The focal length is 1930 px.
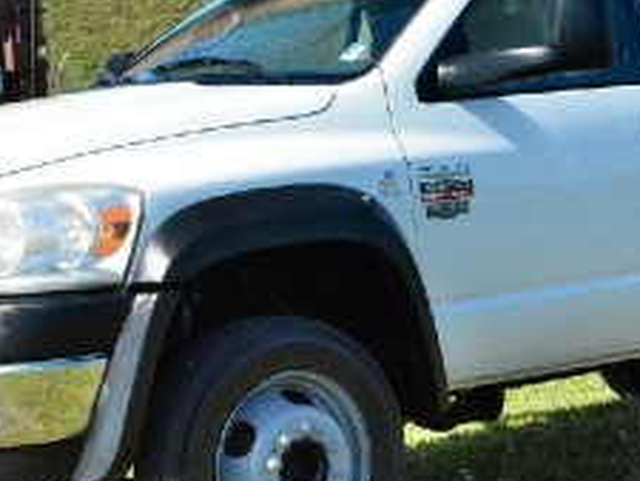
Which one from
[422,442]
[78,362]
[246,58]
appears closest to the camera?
[78,362]

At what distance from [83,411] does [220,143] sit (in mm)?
907

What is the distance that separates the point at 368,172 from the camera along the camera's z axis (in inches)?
238

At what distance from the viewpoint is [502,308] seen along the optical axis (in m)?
6.38

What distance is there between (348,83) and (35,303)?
129 cm

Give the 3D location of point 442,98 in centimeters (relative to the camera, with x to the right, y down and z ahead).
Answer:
(40, -47, 631)

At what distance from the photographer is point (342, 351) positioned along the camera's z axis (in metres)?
5.94

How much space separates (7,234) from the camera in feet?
18.3

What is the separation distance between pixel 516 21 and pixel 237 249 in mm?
1579

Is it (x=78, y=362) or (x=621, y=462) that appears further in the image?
(x=621, y=462)

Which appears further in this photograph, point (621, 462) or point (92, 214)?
point (621, 462)

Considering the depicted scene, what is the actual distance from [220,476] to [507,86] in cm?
165

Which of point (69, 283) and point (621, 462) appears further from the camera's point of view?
point (621, 462)

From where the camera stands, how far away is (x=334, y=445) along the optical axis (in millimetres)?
5958

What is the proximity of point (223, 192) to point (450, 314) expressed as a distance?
94 cm

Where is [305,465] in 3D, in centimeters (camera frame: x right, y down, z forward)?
(-4, 68, 596)

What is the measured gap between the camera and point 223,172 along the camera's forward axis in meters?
5.79

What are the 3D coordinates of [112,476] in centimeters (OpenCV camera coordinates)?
(-58, 67, 563)

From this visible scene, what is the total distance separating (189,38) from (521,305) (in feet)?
5.79

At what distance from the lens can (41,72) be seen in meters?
16.1

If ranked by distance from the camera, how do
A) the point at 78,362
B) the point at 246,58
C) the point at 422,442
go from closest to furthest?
the point at 78,362 < the point at 246,58 < the point at 422,442

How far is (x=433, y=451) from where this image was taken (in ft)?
27.6

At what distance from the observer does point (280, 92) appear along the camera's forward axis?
6.13 m
